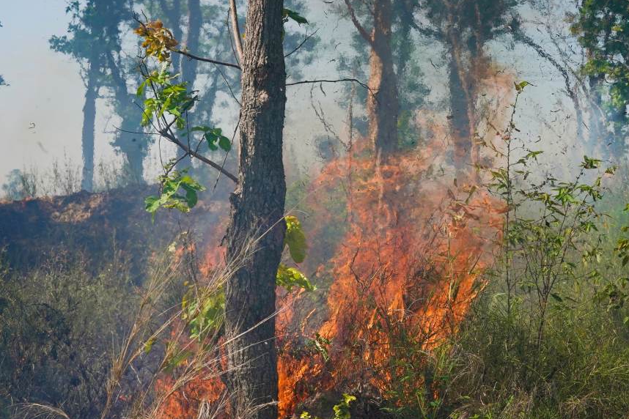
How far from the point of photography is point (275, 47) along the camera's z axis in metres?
5.07

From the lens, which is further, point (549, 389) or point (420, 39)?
point (420, 39)

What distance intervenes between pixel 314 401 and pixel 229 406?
761mm

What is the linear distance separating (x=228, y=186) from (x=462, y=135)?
20.6ft

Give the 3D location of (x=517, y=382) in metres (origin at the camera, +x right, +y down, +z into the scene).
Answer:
(1.39, 1.19, 5.07)

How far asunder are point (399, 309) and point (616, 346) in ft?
5.60

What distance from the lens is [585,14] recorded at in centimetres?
1514

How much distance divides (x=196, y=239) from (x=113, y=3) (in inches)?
575

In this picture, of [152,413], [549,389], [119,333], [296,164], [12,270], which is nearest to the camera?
[152,413]

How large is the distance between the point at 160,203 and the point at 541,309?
113 inches

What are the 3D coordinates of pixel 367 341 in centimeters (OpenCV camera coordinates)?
(39, 97, 541)

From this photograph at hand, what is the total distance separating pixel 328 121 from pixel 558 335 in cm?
1213

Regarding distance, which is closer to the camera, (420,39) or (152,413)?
(152,413)

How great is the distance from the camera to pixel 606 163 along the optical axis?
27328 millimetres

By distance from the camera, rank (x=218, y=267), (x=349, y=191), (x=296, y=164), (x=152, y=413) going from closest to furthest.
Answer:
(x=152, y=413), (x=218, y=267), (x=349, y=191), (x=296, y=164)

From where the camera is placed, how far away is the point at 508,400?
184 inches

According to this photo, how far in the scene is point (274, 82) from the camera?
506 cm

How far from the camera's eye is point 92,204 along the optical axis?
49.3 feet

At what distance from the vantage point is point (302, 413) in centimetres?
486

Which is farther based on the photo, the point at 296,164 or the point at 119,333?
the point at 296,164

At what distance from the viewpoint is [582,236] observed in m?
10.6

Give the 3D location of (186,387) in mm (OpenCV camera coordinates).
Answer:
(-1010, 1404, 5768)

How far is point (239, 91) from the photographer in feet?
91.4
